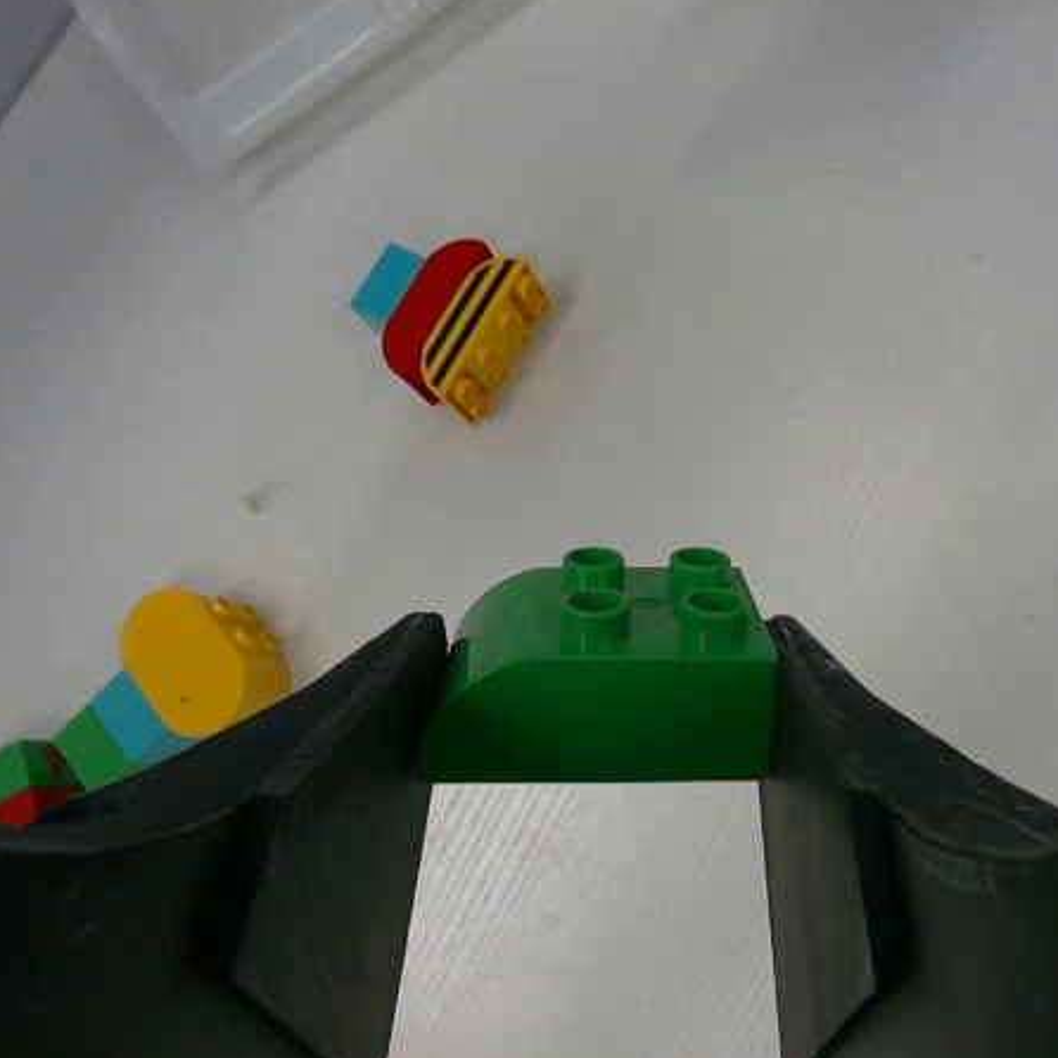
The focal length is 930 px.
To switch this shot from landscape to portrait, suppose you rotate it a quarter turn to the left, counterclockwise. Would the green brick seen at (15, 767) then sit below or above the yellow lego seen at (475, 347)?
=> Below
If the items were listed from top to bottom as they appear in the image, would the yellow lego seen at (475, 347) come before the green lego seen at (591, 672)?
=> Yes
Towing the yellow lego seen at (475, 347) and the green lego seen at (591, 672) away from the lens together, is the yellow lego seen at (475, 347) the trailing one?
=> No
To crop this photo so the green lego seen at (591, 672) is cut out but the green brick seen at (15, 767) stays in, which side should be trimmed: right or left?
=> Right
